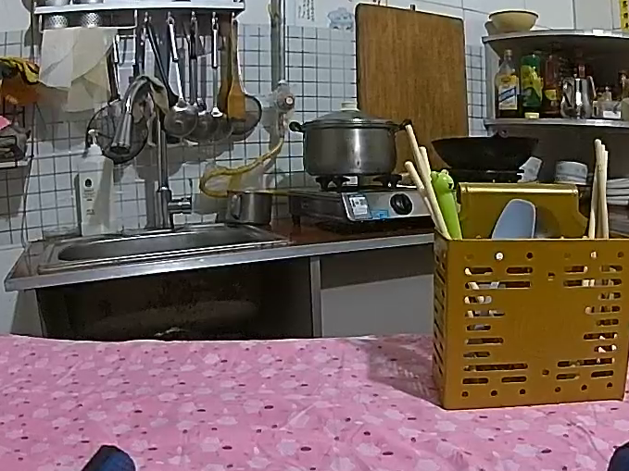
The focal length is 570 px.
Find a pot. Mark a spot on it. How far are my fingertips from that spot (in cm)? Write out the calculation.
Where the fingertips would meet: at (367, 439), depth: about 13.1 cm
Pot: at (351, 146), depth: about 140.5 cm
Ahead = object depth - fingertip depth = 140.5 - 13.1 = 127.4 cm
Right of the fingertips: about -4.2 cm
Down from the fingertips: about -39.4 cm
Distance = sqrt(ahead^2 + right^2 + down^2) = sqrt(127.4^2 + (-4.2)^2 + (-39.4)^2) = 133.4 cm
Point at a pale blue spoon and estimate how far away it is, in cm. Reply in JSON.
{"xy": [515, 220], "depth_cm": 45.3}
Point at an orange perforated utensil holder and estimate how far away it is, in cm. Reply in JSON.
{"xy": [534, 319], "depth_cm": 41.3}
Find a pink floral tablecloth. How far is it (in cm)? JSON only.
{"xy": [277, 405], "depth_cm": 42.1}
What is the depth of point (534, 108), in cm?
194.5
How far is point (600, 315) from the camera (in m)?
0.414
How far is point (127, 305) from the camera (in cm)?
108.2
